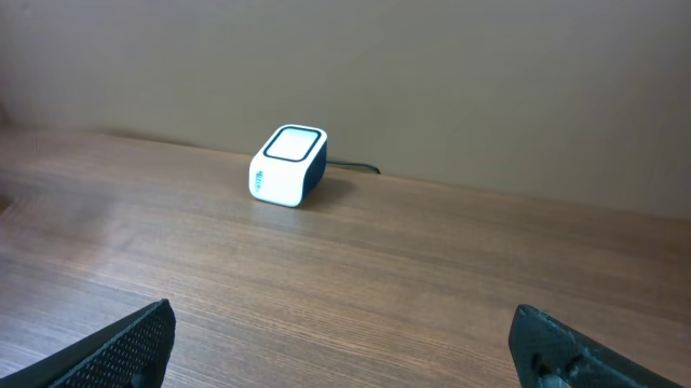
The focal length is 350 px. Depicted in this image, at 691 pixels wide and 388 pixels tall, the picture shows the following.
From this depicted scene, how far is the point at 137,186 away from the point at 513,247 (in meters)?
0.560

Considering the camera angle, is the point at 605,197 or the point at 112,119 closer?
the point at 605,197

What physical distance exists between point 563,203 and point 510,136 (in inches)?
5.56

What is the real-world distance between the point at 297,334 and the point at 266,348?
3.0cm

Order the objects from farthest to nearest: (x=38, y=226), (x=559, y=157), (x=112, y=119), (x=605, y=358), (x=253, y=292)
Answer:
(x=112, y=119) > (x=559, y=157) > (x=38, y=226) > (x=253, y=292) > (x=605, y=358)

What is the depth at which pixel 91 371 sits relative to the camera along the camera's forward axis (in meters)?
0.065

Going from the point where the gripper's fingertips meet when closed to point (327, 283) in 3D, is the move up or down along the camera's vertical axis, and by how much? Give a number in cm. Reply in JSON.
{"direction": "down", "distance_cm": 6.2}

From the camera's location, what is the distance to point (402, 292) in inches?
14.35

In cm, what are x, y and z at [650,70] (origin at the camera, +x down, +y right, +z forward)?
(-16.3, 41.0, 46.2)

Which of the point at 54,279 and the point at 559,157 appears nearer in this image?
the point at 54,279

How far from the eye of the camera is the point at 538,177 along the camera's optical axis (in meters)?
0.564

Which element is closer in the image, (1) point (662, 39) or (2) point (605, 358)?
(2) point (605, 358)

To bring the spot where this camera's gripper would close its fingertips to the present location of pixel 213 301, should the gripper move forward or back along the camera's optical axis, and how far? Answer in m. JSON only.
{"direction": "forward", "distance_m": 0.246}

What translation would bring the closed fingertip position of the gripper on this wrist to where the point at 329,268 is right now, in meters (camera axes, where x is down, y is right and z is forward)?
(0.051, -0.014, 0.299)

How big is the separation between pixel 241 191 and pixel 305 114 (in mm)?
181

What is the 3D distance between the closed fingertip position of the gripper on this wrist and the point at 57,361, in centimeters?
6.0

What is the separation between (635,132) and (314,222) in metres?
0.477

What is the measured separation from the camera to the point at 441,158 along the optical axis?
1.955ft

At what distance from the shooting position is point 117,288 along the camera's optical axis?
0.351 metres

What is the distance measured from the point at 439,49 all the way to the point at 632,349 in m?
0.427

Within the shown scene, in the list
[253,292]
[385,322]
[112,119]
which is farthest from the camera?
[112,119]

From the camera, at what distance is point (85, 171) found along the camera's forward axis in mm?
593

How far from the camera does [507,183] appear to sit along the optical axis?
1.911ft

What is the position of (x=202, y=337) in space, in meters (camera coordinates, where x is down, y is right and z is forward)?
(0.126, -0.122, 0.303)

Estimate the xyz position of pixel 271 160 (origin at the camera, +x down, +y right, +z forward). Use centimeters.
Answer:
(-4.8, -10.3, 51.1)

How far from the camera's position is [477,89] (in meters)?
0.531

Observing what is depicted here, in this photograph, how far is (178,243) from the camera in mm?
424
